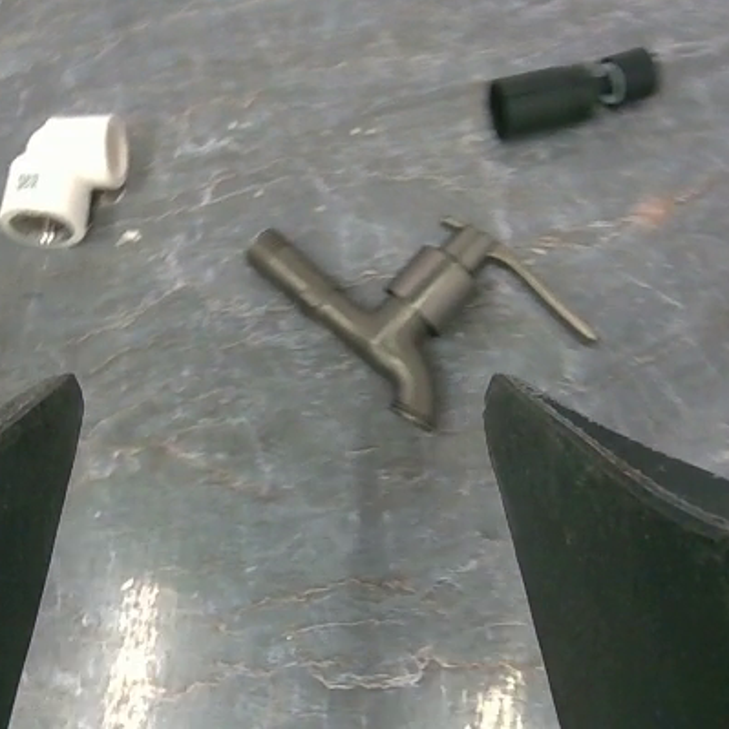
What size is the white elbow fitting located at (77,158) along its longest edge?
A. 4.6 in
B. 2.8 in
B.
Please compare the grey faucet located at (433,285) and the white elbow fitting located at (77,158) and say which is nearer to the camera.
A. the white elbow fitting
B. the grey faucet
B.
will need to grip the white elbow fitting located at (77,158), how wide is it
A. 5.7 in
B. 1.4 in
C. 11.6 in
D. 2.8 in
B.
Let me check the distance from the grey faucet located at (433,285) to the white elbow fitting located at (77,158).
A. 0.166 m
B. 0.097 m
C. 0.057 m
A.
